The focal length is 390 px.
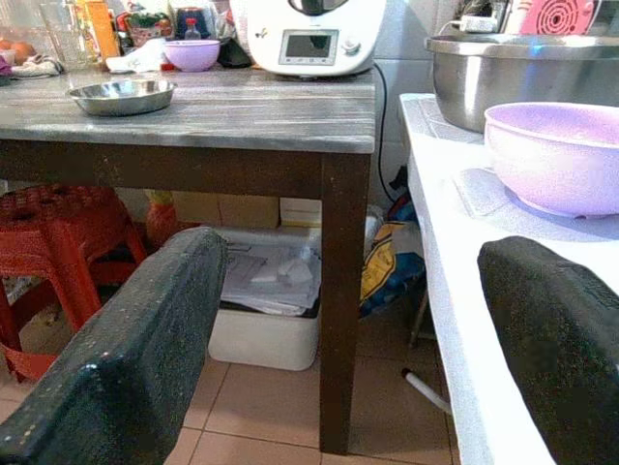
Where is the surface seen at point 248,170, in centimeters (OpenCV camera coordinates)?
(-8.7, -7.7, 54.6)

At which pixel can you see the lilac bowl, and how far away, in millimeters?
(551, 156), 263 millimeters

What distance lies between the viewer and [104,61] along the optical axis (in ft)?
3.205

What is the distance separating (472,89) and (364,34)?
385 mm

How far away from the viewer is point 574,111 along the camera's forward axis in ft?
1.142

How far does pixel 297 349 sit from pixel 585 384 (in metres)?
0.963

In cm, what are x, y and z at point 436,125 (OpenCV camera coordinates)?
(16.7, -13.4, 52.3)

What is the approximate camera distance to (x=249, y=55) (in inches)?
40.53

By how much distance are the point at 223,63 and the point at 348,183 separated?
0.667m

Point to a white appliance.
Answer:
(309,33)

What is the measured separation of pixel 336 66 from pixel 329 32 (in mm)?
79

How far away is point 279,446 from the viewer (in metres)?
0.873

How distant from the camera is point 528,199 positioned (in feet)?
1.009

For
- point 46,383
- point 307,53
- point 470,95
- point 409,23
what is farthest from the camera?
point 409,23

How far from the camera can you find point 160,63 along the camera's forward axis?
39.45 inches

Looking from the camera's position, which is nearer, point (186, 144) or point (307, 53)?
point (186, 144)

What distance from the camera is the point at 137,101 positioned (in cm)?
56.2

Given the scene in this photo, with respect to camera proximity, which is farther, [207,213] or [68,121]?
[207,213]

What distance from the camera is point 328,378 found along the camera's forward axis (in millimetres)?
737
